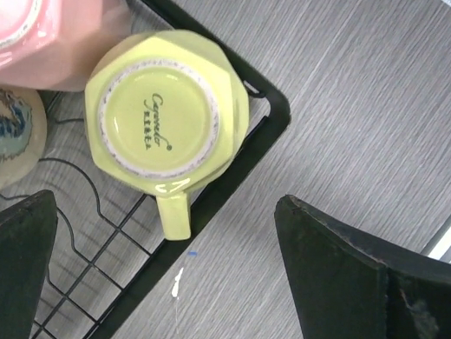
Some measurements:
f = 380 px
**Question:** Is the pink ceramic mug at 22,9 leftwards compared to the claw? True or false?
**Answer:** true

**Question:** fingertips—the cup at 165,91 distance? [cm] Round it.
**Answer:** 4 centimetres

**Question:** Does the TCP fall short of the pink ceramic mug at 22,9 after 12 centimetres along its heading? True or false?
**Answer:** false

